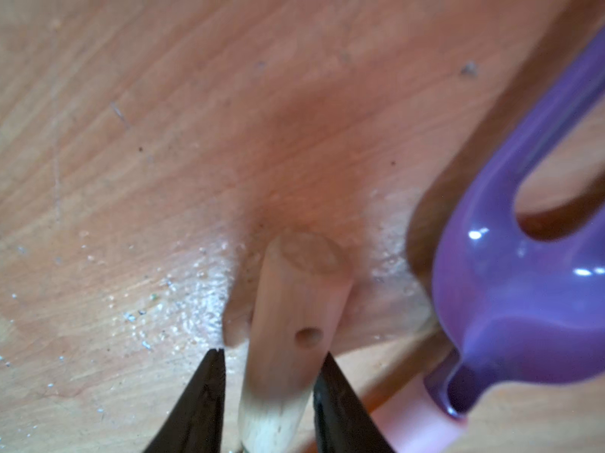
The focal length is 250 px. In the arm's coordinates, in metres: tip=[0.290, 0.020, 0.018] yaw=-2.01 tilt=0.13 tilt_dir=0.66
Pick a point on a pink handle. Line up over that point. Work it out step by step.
Pink handle: pixel (416, 427)
Spot straight below the gripper: (276, 366)
Error right in the picture ≈ 0.049 m
Error up in the picture ≈ -0.007 m
Picture right, in the arm's axes = (cos(yaw), sin(yaw)) = (cos(-2.01), sin(-2.01)) = (-0.425, -0.905)
Picture up, in the arm's axes = (-sin(yaw), cos(yaw)) = (0.905, -0.425)
Move = error right × picture right + error up × picture up = 0.049 × (-0.425, -0.905) + (-0.007) × (0.905, -0.425) = (-0.027, -0.041) m
Goal = tip + move = (0.290, 0.020) + (-0.027, -0.041) = (0.263, -0.021) m
Length of the move = √((-0.027)² + (-0.041)²) = 0.049 m
Already lined up (within 0.02 m)? 0.049 ≥ 0.02, so no
